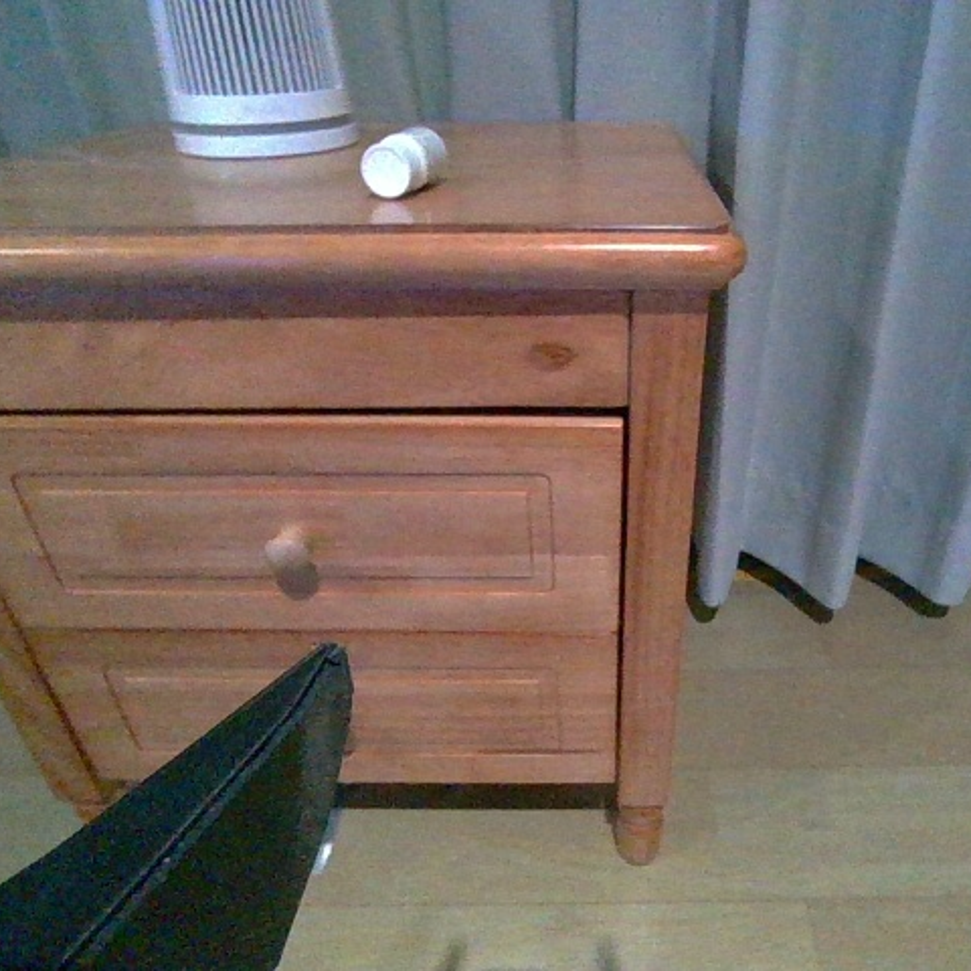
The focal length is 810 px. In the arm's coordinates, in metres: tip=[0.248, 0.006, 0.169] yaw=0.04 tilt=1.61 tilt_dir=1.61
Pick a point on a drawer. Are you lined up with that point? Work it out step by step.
Drawer: at (292, 522)
Spot straight below the gripper: below the image
Offset right in the image ~ -0.191 m
Offset up in the image ~ 0.319 m
Image right, in the arm's axes = (cos(yaw), sin(yaw)) = (cos(0.04), sin(0.04)) = (0.999, 0.040)
Image up, in the arm's axes = (-sin(yaw), cos(yaw)) = (-0.040, 0.999)
Move = offset right * image right + offset up * image up = -0.191 * (0.999, 0.040) + 0.319 * (-0.040, 0.999) = (-0.204, 0.311) m
Target = tip + move = (0.248, 0.006) + (-0.204, 0.311) = (0.044, 0.317) m
Length of the move = sqrt((-0.204)**2 + 0.311**2) = 0.372 m
Lined up (within 0.02 m)? 0.372 >= 0.02, so no
